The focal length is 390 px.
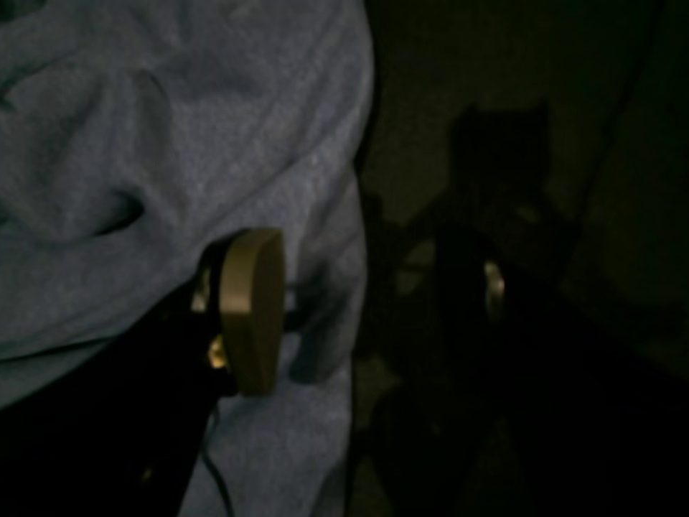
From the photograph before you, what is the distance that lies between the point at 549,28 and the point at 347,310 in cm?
15.3

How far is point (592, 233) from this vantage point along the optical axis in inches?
6.37

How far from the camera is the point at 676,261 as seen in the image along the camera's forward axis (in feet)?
0.509

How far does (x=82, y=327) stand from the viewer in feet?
0.682

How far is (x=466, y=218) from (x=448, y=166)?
0.025m

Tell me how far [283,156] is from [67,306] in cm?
14.5

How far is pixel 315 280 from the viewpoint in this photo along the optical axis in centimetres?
16.8

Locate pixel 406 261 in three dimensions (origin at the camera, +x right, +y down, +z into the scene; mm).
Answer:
(28, 2, 175)

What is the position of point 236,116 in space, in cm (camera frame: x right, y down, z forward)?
(-5.2, -6.8, 19.1)

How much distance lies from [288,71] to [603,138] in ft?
0.469

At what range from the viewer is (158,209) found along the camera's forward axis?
0.540ft

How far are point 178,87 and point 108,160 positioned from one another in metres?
0.054

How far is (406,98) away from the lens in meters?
0.179

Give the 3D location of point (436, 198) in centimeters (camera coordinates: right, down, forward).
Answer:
(4.1, -2.7, 17.4)

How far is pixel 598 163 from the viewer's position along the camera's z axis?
0.163 meters

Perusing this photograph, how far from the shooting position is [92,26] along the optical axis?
0.211 m

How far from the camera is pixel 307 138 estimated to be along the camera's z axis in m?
0.172

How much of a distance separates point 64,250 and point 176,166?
3.50 inches
